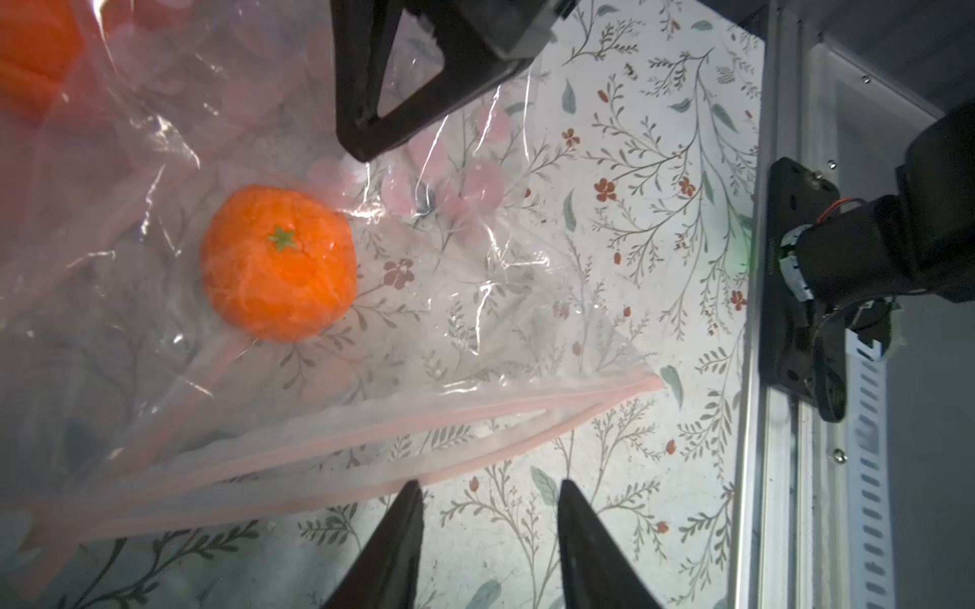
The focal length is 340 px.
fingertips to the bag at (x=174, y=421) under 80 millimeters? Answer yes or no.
no

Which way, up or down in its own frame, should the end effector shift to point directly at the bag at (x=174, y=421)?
down

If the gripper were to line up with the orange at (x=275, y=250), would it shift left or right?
left

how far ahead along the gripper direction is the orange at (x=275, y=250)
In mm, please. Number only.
69

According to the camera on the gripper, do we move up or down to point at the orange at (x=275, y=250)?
up

